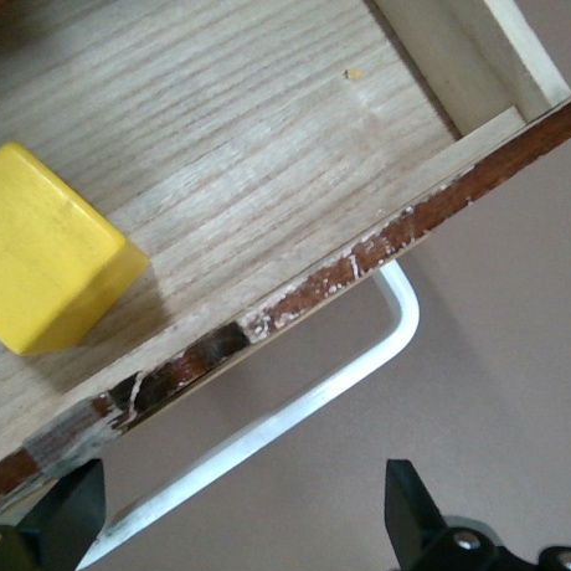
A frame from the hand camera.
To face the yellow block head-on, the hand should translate 68 millimetres left and 80 millimetres up.
